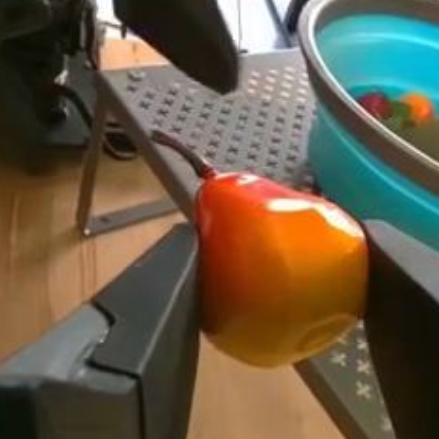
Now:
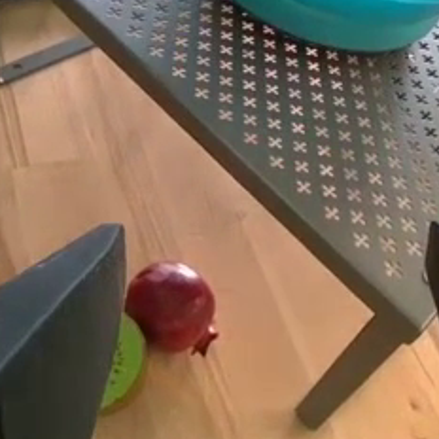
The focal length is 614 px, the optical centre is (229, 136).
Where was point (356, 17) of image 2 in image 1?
out of view
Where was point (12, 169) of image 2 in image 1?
hidden
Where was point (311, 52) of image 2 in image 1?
hidden
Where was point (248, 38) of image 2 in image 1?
hidden
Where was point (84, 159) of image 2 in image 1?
hidden
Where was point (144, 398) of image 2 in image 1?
out of view
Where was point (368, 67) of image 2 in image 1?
out of view
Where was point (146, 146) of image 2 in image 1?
hidden
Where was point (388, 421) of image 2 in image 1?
out of view
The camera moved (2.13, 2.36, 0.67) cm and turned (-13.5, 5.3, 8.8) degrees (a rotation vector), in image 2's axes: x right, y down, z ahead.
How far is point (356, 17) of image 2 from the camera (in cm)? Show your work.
Match in image 1: out of view, so can't triangulate
Depth ~ 27.9 cm
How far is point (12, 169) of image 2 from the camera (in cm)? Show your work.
Match in image 1: hidden, so can't triangulate
Depth ~ 39.0 cm
